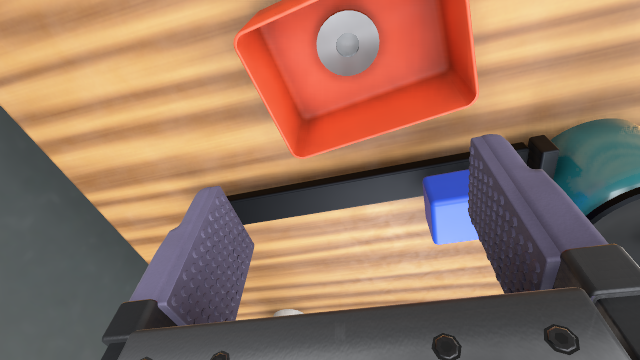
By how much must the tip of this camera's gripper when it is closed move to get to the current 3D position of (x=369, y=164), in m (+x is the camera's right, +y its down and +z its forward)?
(0.056, -0.029, 0.304)

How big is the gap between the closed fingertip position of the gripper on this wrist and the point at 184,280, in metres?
0.07

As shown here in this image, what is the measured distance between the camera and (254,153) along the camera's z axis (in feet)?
1.42

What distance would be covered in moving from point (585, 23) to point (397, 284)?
46.5 cm

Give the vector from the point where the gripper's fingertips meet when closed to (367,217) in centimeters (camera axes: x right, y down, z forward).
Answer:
(6.3, 5.0, 36.5)

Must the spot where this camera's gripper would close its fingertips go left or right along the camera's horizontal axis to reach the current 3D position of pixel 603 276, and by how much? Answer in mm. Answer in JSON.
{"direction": "right", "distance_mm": 45}

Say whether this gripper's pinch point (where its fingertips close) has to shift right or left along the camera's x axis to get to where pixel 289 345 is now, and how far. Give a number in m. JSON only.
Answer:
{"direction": "left", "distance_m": 0.017}

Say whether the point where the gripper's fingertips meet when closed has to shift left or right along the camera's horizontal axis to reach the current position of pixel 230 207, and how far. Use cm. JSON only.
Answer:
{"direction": "left", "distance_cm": 4.8}

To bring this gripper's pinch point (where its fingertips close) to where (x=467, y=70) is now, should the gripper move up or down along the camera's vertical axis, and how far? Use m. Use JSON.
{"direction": "up", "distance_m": 0.104}

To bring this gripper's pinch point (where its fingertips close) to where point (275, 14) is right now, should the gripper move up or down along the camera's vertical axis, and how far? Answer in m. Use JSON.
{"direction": "up", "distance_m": 0.136}

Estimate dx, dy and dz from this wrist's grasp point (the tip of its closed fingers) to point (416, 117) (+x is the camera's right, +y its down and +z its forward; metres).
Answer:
(0.080, -0.066, 0.169)

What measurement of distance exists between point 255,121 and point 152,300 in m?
0.33

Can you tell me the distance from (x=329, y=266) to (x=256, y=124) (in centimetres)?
29.9

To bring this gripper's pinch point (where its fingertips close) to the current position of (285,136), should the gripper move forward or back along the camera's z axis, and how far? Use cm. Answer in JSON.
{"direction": "forward", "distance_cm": 18.3}

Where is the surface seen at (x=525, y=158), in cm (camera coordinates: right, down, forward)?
(24.6, -2.6, 38.5)

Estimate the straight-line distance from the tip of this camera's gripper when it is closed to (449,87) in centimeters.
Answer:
24.3

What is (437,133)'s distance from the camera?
401 mm

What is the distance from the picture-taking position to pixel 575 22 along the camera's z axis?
31.8cm

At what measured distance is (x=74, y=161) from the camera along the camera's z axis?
45.4 centimetres

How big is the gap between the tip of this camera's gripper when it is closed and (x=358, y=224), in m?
0.38
